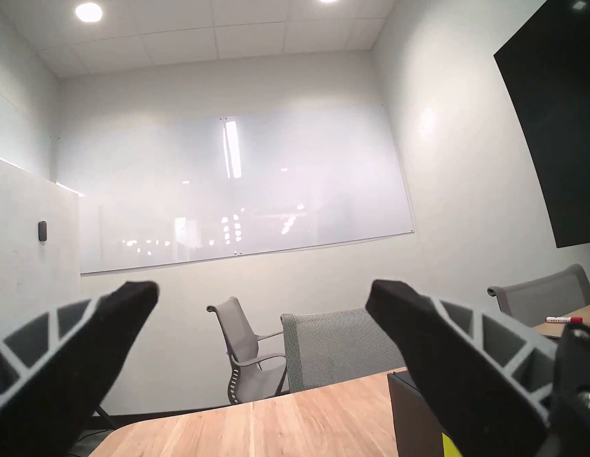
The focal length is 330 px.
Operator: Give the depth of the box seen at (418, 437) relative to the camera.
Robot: Its depth is about 0.34m.
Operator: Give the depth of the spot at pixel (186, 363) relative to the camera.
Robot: Its depth is about 2.42m.
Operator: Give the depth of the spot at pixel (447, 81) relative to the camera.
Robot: Its depth is about 2.07m.
